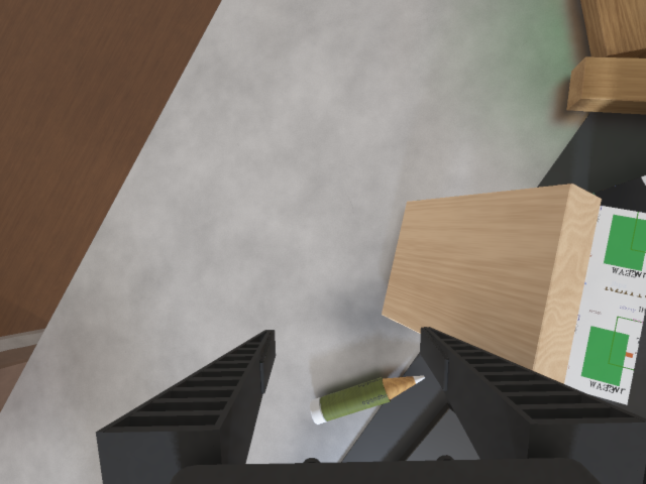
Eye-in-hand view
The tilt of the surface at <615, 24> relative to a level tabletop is 0 degrees.
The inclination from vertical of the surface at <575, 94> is 0 degrees.
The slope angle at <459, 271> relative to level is 56 degrees.
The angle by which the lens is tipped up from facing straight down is 11 degrees.
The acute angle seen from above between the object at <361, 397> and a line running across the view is 21 degrees.
